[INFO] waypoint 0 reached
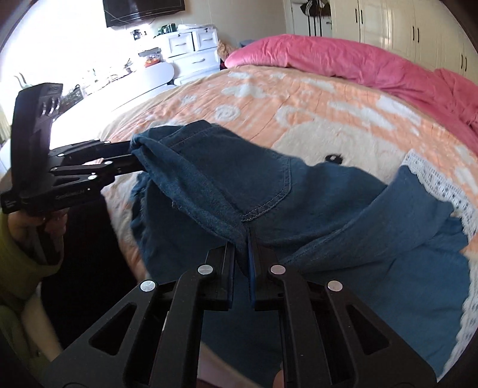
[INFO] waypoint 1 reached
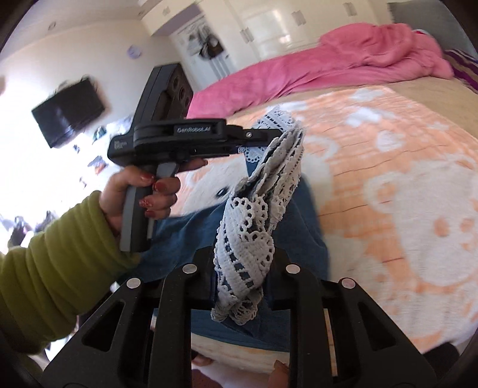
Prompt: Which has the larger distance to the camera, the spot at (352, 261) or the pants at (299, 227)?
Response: the pants at (299, 227)

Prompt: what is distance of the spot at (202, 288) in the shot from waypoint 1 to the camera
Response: 69 millimetres

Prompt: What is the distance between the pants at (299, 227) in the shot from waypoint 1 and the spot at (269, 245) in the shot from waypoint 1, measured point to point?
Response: 132 millimetres

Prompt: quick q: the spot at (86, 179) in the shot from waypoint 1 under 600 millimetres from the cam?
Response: no

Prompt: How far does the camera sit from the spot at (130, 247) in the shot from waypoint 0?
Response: 193 millimetres

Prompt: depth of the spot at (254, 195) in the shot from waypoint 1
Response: 83 millimetres

